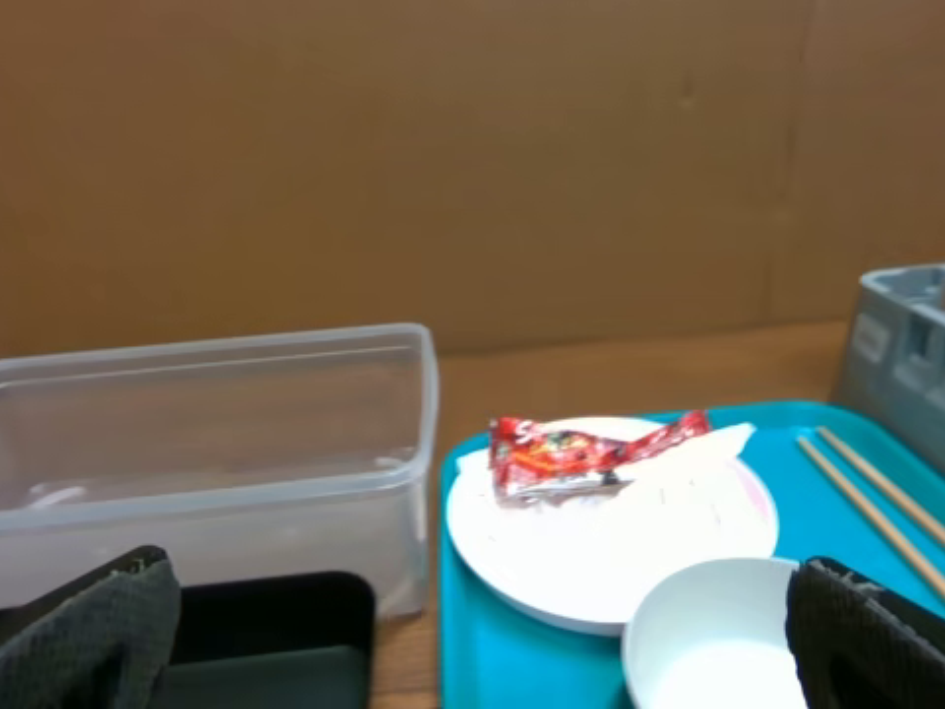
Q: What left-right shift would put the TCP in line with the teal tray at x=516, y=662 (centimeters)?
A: 1.5cm to the right
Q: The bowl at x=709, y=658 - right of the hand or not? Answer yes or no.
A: yes
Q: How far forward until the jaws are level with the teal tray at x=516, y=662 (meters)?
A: 0.138m
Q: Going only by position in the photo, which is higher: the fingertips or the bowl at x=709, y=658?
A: the fingertips
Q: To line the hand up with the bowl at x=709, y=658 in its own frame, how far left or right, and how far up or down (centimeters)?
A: 10.0cm to the right; 17.4cm down
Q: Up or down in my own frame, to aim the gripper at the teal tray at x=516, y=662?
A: down
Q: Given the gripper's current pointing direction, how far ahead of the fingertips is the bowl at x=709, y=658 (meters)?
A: 0.125m
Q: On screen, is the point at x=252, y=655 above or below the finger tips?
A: below
